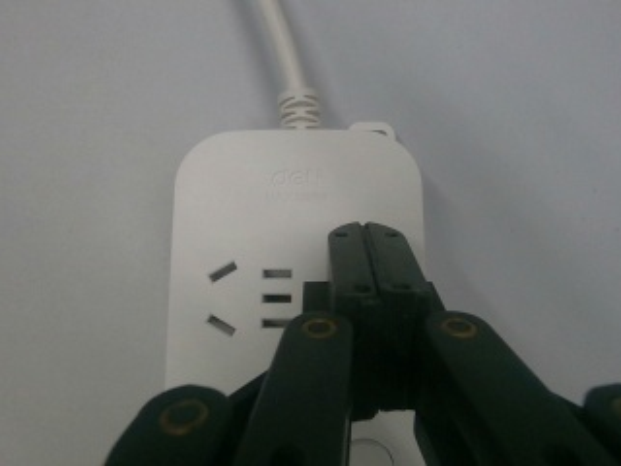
- Point to the strip.
- (284, 204)
- Where along the depth axis is the point at (424, 367), counting from the camera? Use cm. No need to be exact.
- About 7 cm
- Need the closer of the point at (385, 399) and the point at (449, 278) to the camera.
- The point at (385, 399)
